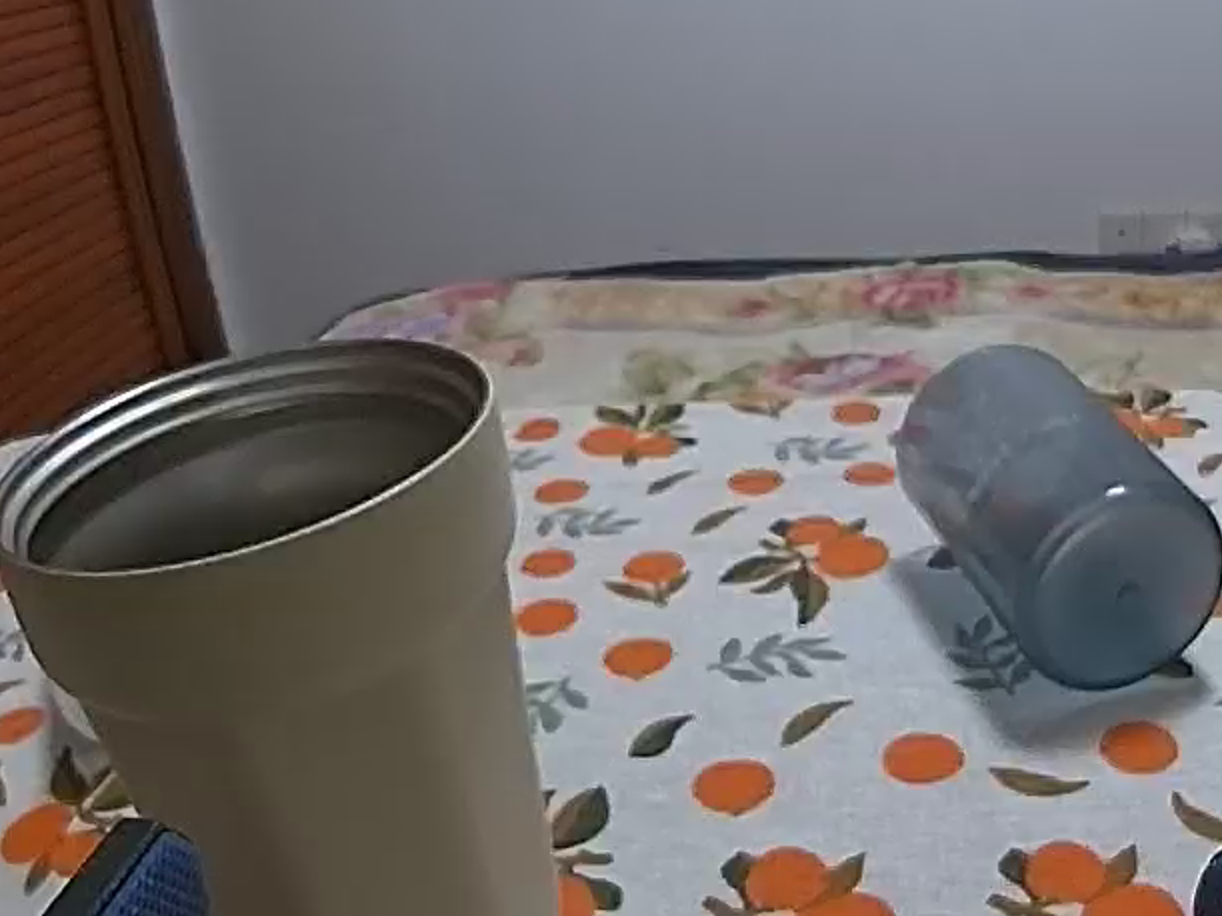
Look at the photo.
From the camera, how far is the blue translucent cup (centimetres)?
29.9
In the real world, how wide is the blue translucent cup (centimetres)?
6.1
